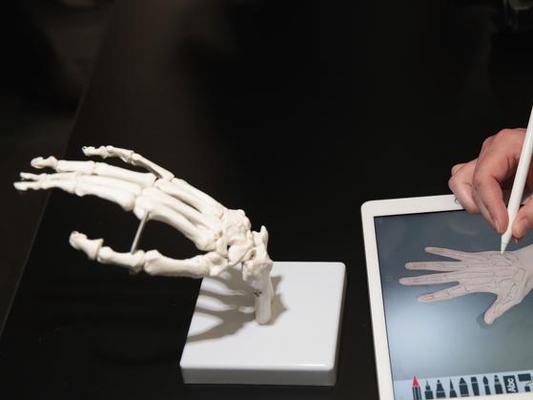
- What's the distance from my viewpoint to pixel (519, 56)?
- 96.5 cm
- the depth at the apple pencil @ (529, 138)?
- 74.8 cm
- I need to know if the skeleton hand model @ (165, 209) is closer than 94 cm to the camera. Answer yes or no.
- yes
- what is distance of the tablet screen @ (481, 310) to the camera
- 74.3 cm
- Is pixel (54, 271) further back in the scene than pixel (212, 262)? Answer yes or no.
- yes
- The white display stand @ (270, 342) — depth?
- 74.0 cm
